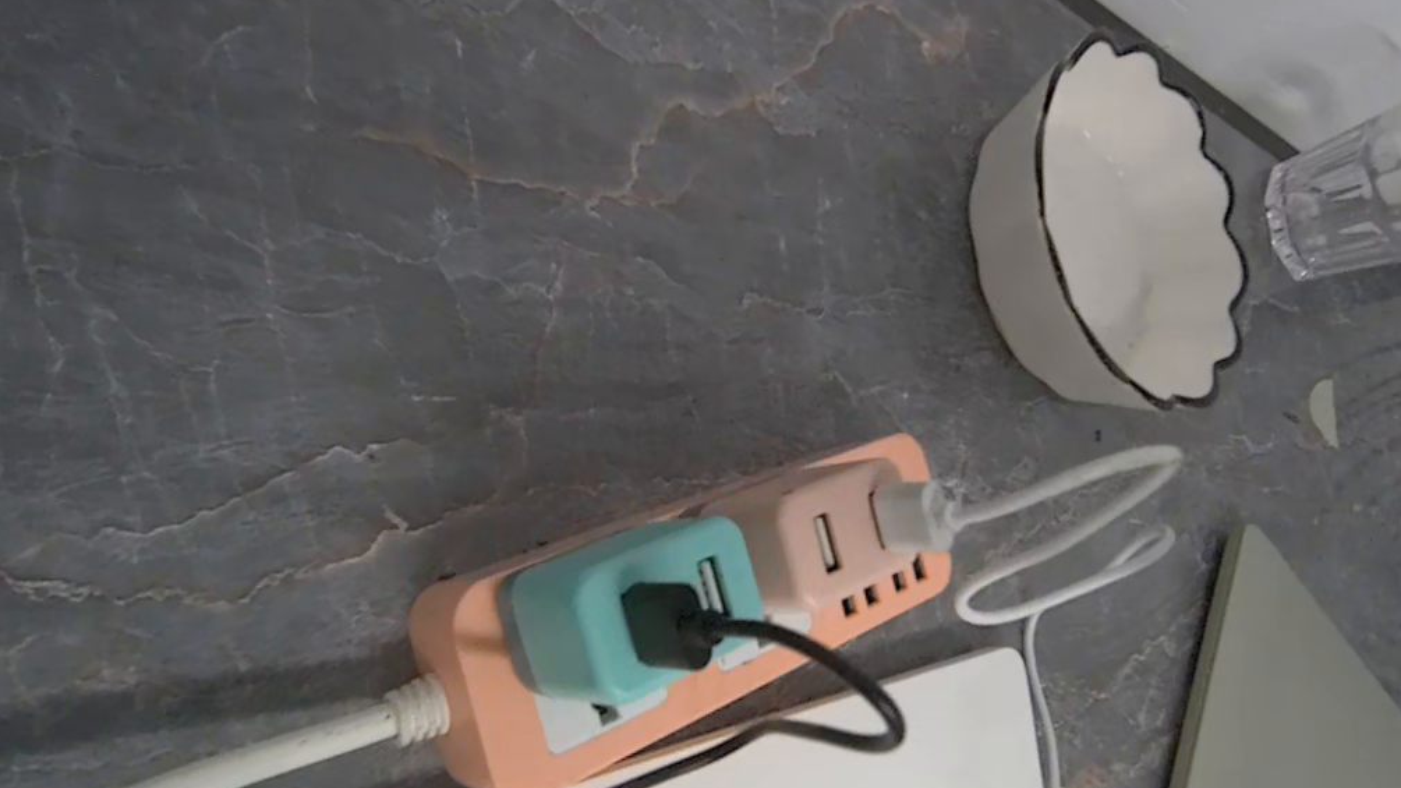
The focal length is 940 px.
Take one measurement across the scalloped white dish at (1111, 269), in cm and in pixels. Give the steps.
Actual size ≈ 13.3 cm
Edge pixels: (1079, 50), (1132, 406)
Size in pixels = √((1132 − 1079)² + (406 − 50)²) = 360 px
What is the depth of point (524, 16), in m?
0.27
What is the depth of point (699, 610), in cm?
16.9
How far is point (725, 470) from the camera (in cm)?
28.8
